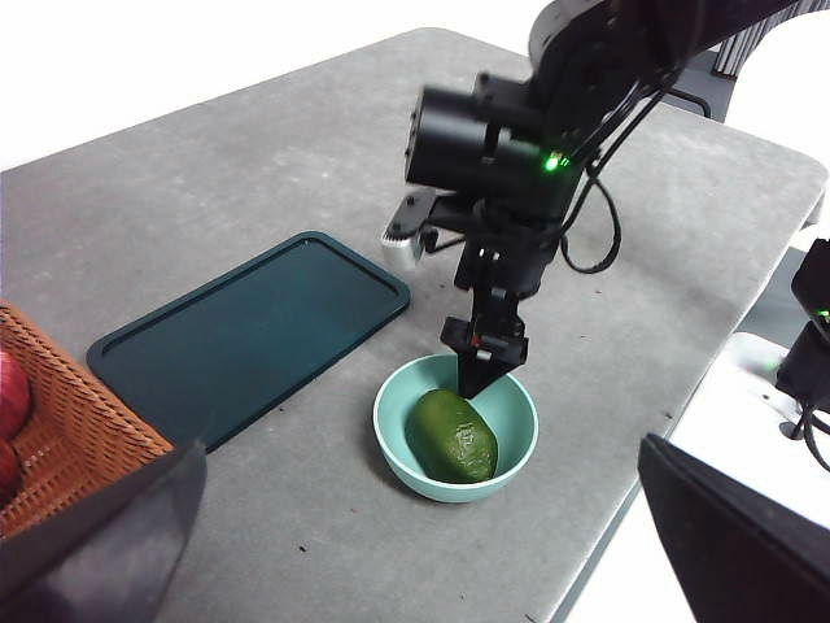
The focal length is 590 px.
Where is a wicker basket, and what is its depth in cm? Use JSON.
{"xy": [82, 440], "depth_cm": 43.2}
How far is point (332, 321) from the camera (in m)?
0.573
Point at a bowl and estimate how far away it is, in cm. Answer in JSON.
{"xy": [506, 408], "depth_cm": 47.1}
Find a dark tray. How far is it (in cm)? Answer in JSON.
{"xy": [209, 362], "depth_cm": 52.6}
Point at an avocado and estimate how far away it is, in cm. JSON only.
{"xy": [454, 444], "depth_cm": 44.0}
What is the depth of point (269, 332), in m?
0.558
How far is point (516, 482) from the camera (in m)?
0.461
